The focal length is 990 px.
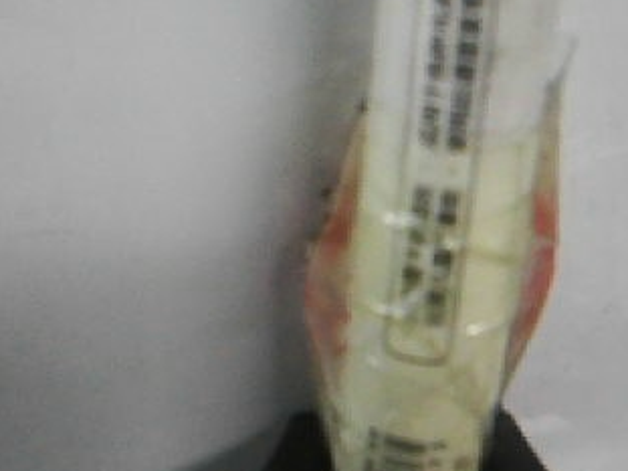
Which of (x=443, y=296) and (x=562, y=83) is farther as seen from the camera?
(x=562, y=83)

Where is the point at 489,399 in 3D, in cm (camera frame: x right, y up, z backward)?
(1.7, -1.6, -9.4)

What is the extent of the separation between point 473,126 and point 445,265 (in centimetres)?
1.3

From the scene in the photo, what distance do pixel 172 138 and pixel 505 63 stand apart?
0.039 m

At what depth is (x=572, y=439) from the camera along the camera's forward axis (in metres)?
0.134

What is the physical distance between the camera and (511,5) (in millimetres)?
77

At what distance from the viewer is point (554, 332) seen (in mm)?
124

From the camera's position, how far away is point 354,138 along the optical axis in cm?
10.1

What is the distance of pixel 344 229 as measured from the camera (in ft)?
0.320

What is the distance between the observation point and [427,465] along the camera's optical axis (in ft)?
0.310

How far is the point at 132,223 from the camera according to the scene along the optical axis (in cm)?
10.7

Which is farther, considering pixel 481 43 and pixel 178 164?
pixel 178 164

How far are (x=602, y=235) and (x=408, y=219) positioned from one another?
4.3 cm

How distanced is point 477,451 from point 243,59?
0.045 m

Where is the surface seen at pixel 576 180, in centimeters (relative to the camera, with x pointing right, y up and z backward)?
(3.1, 0.6, -11.5)

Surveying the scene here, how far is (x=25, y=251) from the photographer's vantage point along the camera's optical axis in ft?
0.350

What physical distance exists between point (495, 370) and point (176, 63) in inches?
1.70

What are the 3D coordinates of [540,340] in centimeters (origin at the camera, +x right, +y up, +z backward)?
(2.9, -1.3, -12.5)

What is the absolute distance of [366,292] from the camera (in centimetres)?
9.1

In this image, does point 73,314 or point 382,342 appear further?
point 73,314
